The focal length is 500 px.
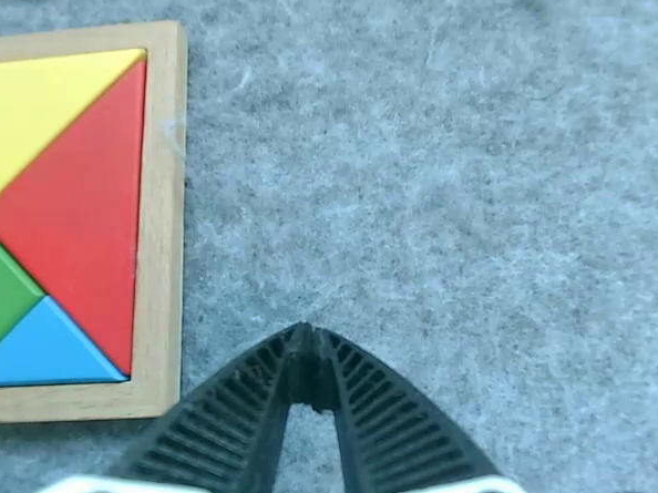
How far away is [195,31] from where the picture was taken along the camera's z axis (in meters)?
0.16

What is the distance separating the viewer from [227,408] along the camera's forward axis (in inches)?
3.73

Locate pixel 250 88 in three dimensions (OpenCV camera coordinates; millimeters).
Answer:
(-24, -50, 157)

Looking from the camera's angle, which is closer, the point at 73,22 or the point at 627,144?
the point at 627,144

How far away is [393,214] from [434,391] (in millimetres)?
50

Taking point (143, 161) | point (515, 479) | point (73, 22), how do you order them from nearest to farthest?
point (515, 479), point (143, 161), point (73, 22)

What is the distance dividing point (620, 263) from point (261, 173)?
104 millimetres

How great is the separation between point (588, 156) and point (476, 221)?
0.04 m

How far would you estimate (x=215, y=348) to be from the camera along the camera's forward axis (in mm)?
140

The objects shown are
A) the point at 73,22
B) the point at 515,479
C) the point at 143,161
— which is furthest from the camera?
the point at 73,22

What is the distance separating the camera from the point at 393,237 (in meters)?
0.14

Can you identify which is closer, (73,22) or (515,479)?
(515,479)

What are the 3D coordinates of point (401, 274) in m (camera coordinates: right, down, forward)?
(0.020, 0.008, 0.140)

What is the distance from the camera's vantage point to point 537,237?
0.14 metres

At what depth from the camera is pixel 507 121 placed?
147 mm

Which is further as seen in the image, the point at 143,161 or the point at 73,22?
the point at 73,22

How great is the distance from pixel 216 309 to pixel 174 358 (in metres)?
0.02

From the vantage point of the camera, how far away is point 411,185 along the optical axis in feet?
0.48

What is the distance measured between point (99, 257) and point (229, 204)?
0.04 metres

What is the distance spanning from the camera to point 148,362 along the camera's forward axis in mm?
133

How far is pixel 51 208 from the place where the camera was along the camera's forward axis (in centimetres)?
14.4

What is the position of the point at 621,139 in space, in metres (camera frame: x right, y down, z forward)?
(0.084, -0.031, 0.142)

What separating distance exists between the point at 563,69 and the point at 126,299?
14.2 centimetres
